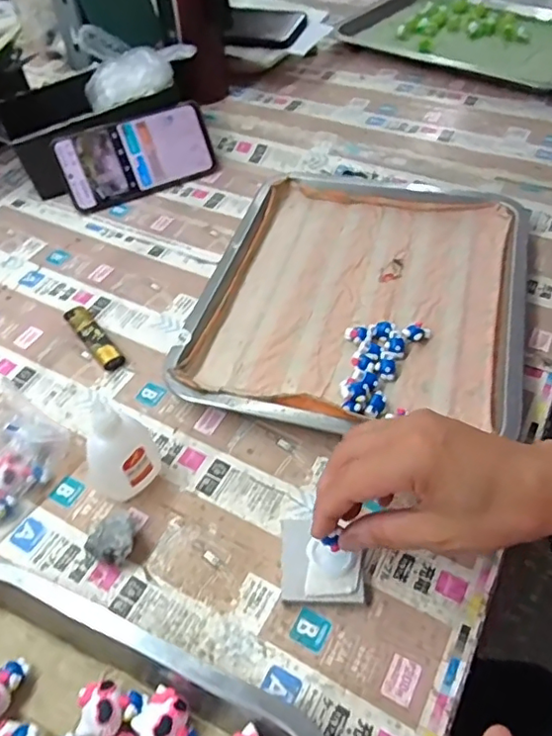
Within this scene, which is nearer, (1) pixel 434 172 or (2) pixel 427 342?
(2) pixel 427 342

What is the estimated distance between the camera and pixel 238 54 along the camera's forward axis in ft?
2.254

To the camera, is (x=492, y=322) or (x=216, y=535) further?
(x=492, y=322)

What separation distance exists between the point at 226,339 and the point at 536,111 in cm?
43.4

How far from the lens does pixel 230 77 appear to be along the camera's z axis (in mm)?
698

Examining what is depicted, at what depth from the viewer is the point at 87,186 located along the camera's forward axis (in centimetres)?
59.9

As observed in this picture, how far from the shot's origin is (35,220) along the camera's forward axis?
60.2 cm

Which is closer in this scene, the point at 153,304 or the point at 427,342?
the point at 427,342

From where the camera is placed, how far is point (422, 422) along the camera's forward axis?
29.6 cm

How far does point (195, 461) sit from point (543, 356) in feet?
0.917

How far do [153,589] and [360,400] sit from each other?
18.8cm

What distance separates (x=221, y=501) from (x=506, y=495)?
18.8cm

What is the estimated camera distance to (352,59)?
2.387 ft

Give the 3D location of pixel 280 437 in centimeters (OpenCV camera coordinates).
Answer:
(0.3, 5.1, 42.2)

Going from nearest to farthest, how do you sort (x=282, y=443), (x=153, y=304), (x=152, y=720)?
(x=152, y=720) → (x=282, y=443) → (x=153, y=304)

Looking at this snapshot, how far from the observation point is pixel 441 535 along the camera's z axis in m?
0.293

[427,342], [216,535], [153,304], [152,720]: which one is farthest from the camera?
[153,304]

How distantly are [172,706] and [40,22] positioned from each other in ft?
2.781

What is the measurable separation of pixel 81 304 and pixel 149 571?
26.4 cm

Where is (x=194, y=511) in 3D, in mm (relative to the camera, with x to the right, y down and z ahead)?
(-55, 96, 385)

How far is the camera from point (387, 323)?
0.469 m

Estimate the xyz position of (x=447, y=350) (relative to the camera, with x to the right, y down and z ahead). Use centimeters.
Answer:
(13.7, -1.4, 46.1)

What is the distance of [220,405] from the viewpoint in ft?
1.370
